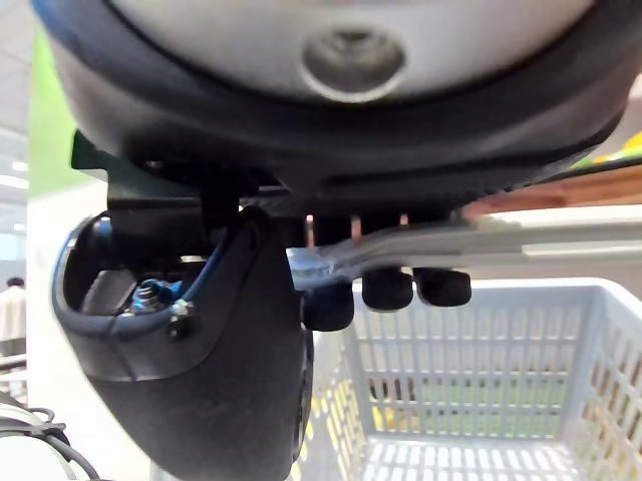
Input: In three-dimensional space, how far apart are point (x=410, y=159) and point (x=139, y=443) (inches)? Tell me briefly.
Output: The Euclidean distance from point (x=410, y=159) to point (x=139, y=443) measures 3.1 inches.
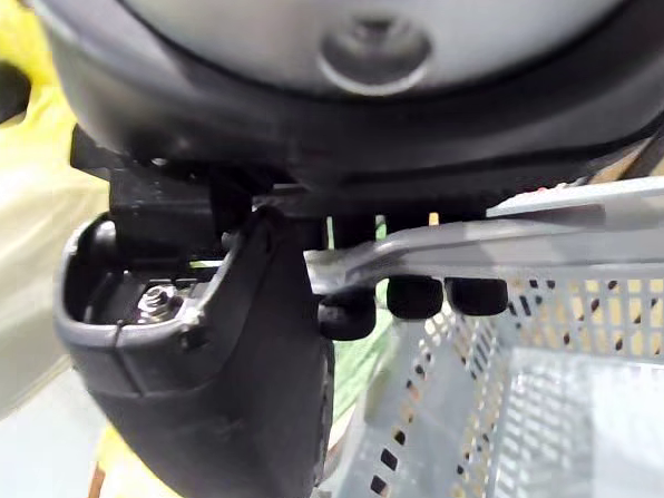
Input: In three-dimensional space, how far apart are point (x=587, y=370) and point (x=458, y=378) (inches)? Tell me briefly.
Output: The Euclidean distance from point (x=587, y=370) to point (x=458, y=378) measures 4.8 inches.
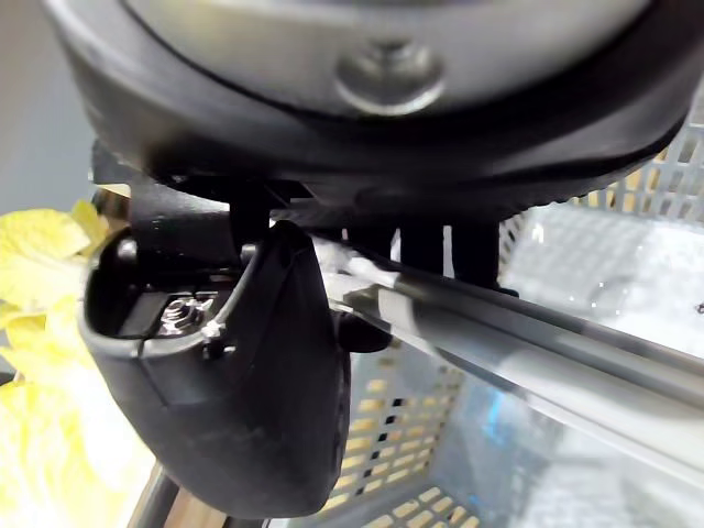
Input: In three-dimensional space, how far apart are point (x=230, y=286) and point (x=484, y=353) (inches)? Tell me briefly.
Output: The Euclidean distance from point (x=230, y=286) to point (x=484, y=353) measures 2.3 inches.
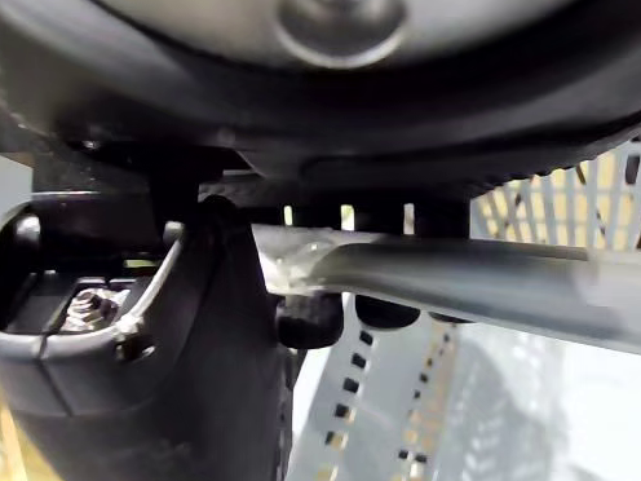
Input: In three-dimensional space, how far apart are point (x=213, y=435) and point (x=197, y=69) (inches)? Tell me briefly.
Output: The Euclidean distance from point (x=213, y=435) to point (x=197, y=69) measures 2.4 inches.
